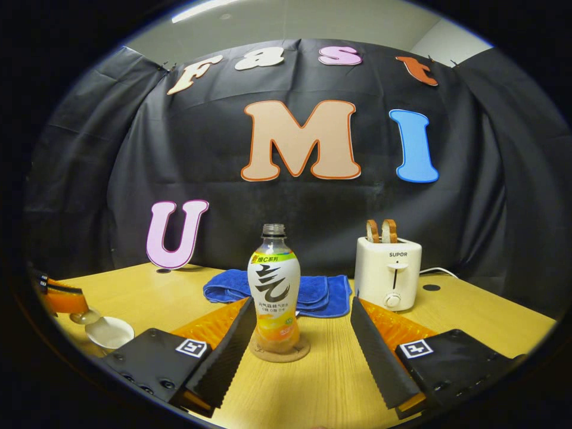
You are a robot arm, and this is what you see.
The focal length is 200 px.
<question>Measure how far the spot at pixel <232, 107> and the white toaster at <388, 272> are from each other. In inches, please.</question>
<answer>Straight line: 30.2 inches.</answer>
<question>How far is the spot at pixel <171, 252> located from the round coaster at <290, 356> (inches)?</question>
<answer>Estimated: 24.1 inches.</answer>
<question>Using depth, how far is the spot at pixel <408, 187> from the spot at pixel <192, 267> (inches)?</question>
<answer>Roughly 33.4 inches in a straight line.</answer>
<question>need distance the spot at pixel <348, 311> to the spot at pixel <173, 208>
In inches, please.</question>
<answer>Around 27.7 inches, point to point.</answer>
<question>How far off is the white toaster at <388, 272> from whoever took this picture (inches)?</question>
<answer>Estimated at 12.4 inches.</answer>
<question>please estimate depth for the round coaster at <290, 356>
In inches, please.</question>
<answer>Estimated at 8.3 inches.</answer>
